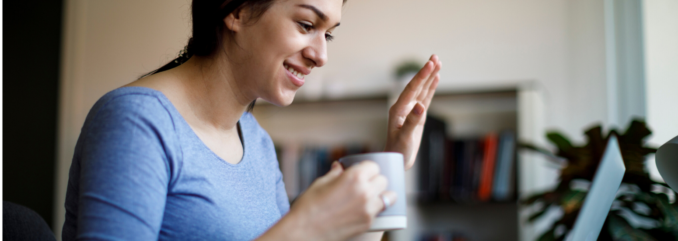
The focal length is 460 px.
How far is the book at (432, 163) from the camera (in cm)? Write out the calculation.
Edge pixels: (434, 116), (430, 201)
Actual size: about 37.2 cm
Apparent size = sqrt((434 - 430)^2 + (201 - 116)^2) = 85 px
Distance = focal length * actual size / apparent size = 460 * 37.2 / 85 = 201.3 cm
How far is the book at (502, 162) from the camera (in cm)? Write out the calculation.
Edge pixels: (510, 131), (501, 201)
Actual size: about 29.6 cm
Apparent size = sqrt((510 - 501)^2 + (201 - 131)^2) = 71 px
Distance = focal length * actual size / apparent size = 460 * 29.6 / 71 = 191.8 cm
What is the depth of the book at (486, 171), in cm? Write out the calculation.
Edge pixels: (492, 133), (483, 201)
Actual size: about 29.0 cm
Apparent size = sqrt((492 - 483)^2 + (201 - 133)^2) = 69 px
Distance = focal length * actual size / apparent size = 460 * 29.0 / 69 = 193.3 cm
